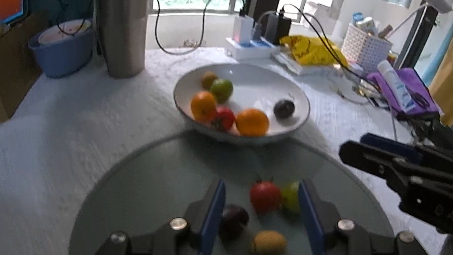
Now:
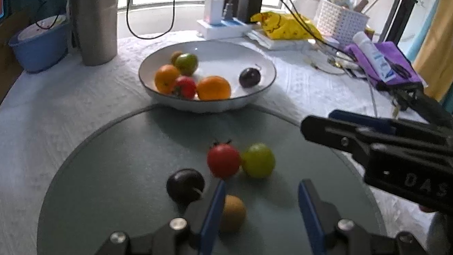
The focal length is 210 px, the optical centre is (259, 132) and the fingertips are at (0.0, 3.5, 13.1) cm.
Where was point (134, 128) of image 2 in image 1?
[169, 155]
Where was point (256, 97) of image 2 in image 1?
[292, 131]
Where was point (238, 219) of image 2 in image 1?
[278, 252]
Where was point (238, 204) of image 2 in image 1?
[279, 239]
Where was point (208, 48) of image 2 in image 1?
[241, 72]
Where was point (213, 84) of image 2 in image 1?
[253, 118]
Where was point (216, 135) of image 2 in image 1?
[255, 171]
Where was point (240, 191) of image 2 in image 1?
[280, 227]
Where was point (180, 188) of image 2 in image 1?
[227, 224]
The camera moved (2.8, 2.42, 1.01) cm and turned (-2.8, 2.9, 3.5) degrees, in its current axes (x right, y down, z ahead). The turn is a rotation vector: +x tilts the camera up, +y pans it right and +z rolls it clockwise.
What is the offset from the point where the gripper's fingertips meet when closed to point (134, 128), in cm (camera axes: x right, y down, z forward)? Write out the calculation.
Same point in image 1: (169, 155)
Lens distortion: too large to triangulate
Depth ≈ 18.9 cm
Right of the camera ≈ -12.9 cm
Down from the camera ≈ -0.4 cm
From the fingertips = (right, down, depth) - fingertips = (-12.9, -0.4, 18.9) - (0.0, 3.5, 13.1) = (-12.9, -3.9, 5.8) cm
If I closed now, would that point be between the fingertips? no
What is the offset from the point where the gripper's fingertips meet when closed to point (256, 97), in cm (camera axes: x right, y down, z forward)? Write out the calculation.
Same point in image 1: (292, 131)
Lens distortion: small
Corrected for the turn = (292, 131) rotated by (2.8, -2.9, -3.5) degrees = (281, 119)
Disparity in x = 281 - 256 = 25 px
Pixels from centre = 281 - 259 = 22 px
Depth = (focal length * move right - pixels from centre * move ahead) / disparity = (210 * 2.8 - 22 * 1.01) / 25 = (588 - 22.22) / 25 = 565.78 / 25 = 22.6 cm
Right of the camera = (x - centre x) * depth / focal length = (256 - 259) * 22.6 / 210 = -0.3 cm
Down from the camera = (y - centre y) * depth / focal length = (97 - 132) * 22.6 / 210 = -3.8 cm
From the fingertips = (right, down, depth) - fingertips = (-0.3, -3.8, 22.6) - (0.0, 3.5, 13.1) = (-0.3, -7.3, 9.5) cm
If I closed now, would that point be between the fingertips? no
